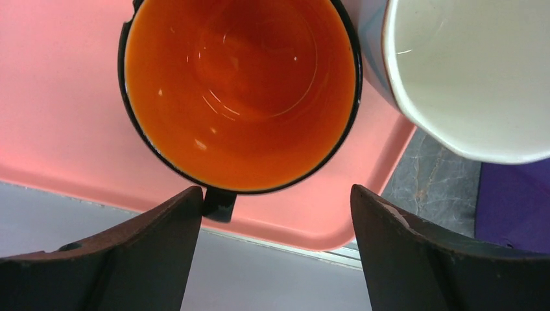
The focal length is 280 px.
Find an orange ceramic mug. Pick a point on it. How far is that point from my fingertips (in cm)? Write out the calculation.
Where the fingertips would meet: pixel (275, 191), depth: about 14.9 cm
Orange ceramic mug: pixel (241, 79), depth: about 17.1 cm
Ahead = object depth - fingertip depth = 17.1 - 14.9 = 2.2 cm
Right of the fingertips: about -2.1 cm
Down from the fingertips: about -6.6 cm
Distance = sqrt(ahead^2 + right^2 + down^2) = sqrt(2.2^2 + (-2.1)^2 + (-6.6)^2) = 7.3 cm
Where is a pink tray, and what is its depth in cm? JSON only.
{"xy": [75, 153], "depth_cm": 21.0}
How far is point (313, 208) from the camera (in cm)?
22.8
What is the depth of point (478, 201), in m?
0.223
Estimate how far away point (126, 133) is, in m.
0.202
